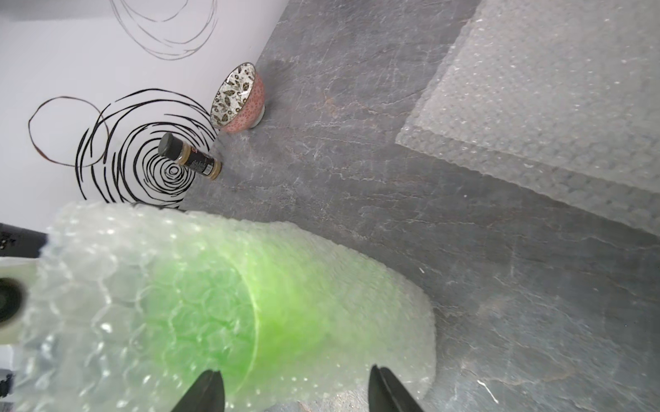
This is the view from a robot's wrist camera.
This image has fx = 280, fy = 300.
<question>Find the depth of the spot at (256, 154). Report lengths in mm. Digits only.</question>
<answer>472</answer>
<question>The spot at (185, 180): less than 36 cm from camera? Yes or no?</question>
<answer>No</answer>
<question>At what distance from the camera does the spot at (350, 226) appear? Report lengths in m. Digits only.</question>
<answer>0.318</answer>
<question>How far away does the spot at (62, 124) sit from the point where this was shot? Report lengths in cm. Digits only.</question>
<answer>45.6</answer>
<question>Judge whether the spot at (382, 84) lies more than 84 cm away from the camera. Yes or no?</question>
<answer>No</answer>
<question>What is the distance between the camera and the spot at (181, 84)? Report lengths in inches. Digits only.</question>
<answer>22.1</answer>
